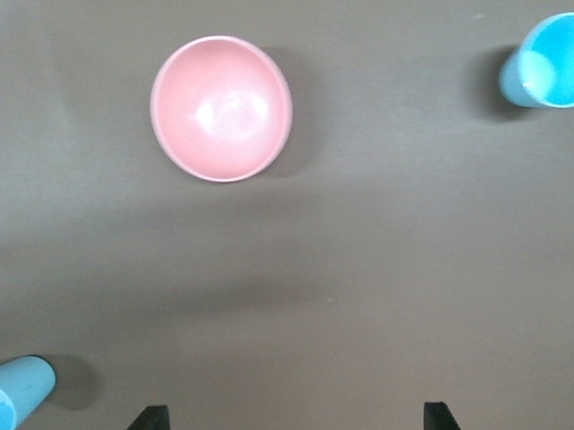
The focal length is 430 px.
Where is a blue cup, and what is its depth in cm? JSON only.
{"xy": [563, 66], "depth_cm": 42.1}
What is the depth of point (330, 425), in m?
0.537
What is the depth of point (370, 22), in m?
0.438
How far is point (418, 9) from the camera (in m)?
0.433
